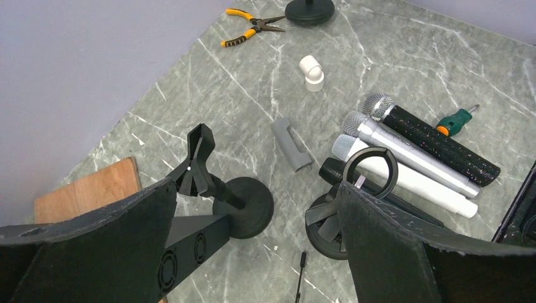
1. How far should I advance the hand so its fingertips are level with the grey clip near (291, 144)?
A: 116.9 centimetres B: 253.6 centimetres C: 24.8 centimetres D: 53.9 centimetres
C
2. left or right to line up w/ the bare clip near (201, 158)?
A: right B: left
B
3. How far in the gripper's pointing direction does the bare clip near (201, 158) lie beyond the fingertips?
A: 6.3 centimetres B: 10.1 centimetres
B
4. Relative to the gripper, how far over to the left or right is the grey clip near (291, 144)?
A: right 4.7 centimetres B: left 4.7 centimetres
A
